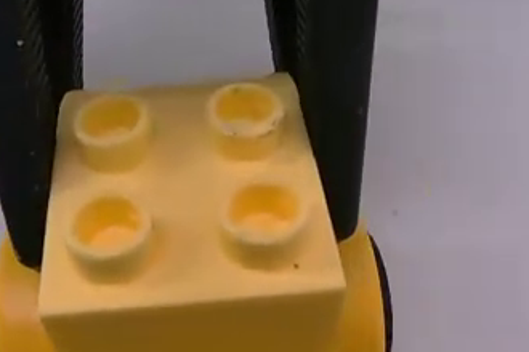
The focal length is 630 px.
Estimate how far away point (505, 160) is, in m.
0.148
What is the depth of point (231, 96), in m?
0.082
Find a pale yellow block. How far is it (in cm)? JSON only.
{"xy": [189, 212], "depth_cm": 7.4}
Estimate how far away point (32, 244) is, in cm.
7.9
